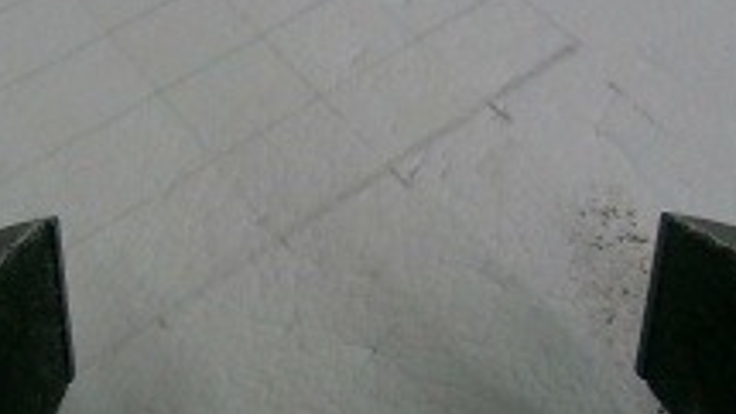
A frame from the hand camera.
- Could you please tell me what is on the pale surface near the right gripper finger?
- A patch of small dark specks.
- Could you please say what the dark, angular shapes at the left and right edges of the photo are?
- They appear to be the two fingers of the gripper.
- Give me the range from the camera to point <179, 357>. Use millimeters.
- around 112 mm
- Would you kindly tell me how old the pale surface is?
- Sorry, the photo can't show its age.
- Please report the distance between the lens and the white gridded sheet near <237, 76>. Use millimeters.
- around 142 mm
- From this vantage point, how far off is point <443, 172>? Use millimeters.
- around 133 mm
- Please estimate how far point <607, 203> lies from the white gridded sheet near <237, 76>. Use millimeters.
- around 70 mm
